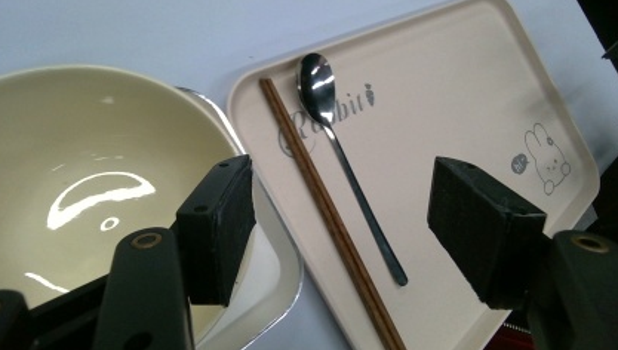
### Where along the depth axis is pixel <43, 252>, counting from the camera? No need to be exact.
6 inches.

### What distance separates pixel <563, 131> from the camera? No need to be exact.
15 inches.

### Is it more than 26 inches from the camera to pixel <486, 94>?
No.

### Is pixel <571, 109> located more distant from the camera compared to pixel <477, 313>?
Yes.

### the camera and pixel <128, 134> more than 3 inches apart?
Yes.

